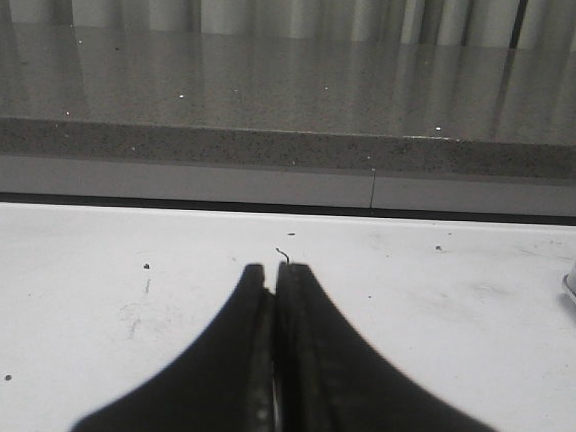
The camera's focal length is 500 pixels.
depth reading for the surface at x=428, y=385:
34 cm.
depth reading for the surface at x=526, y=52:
101 cm.
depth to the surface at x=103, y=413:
6 cm.
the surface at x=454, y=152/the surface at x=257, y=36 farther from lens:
The surface at x=257, y=36.
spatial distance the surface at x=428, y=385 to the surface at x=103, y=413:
32 cm.
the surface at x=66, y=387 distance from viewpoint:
32 cm.
